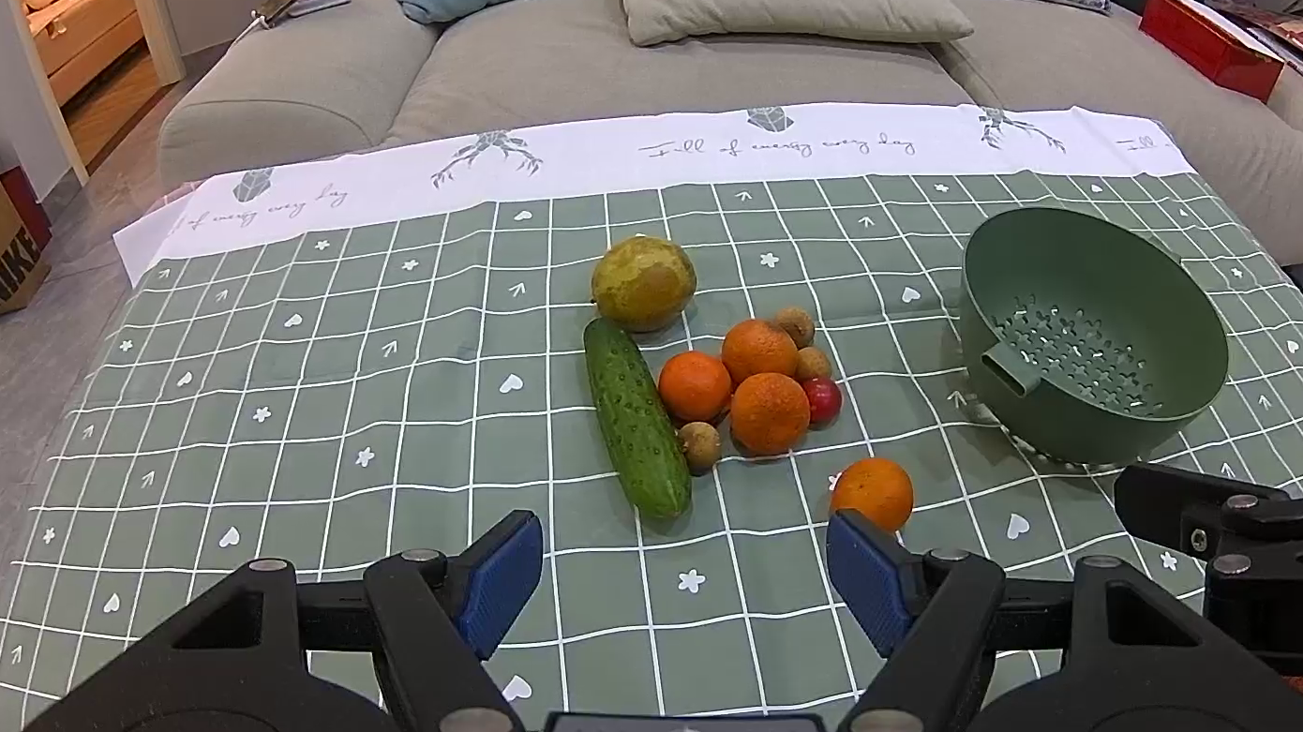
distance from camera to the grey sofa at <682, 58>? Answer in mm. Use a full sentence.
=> From the viewpoint of this photo, the grey sofa at <682, 58> is 794mm away.
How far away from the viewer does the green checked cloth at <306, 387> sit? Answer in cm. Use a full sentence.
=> In camera coordinates, the green checked cloth at <306, 387> has a depth of 44.5cm.
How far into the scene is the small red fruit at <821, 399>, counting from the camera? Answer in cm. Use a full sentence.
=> The small red fruit at <821, 399> is at a depth of 40.8cm.
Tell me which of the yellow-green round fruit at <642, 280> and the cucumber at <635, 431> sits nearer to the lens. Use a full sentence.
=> Out of the yellow-green round fruit at <642, 280> and the cucumber at <635, 431>, closest to the camera is the cucumber.
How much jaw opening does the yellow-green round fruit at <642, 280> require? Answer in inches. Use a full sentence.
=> The true width of the yellow-green round fruit at <642, 280> is 2.5in.
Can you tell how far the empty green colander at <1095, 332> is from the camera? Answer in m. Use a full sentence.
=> Seen from the camera, the empty green colander at <1095, 332> lies at a depth of 0.465m.
